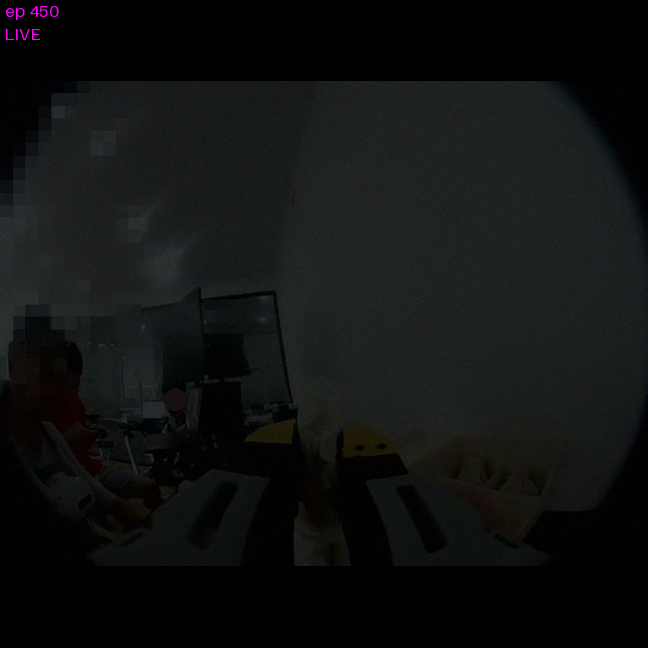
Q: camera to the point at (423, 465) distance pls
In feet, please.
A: I'd estimate 0.8 ft.
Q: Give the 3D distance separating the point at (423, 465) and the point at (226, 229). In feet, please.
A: Around 6.7 ft.
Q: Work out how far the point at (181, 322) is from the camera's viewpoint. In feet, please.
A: I'd estimate 2.6 ft.
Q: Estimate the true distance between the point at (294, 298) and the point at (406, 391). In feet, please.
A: Just about 4.4 ft.
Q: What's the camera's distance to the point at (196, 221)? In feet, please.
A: Close to 4.9 ft.
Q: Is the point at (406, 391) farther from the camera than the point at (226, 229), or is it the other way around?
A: My answer is the point at (226, 229).
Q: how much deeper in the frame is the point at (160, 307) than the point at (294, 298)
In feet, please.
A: About 2.2 ft.
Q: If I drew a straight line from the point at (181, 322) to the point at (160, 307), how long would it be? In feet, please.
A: Looks like 7.5 ft.
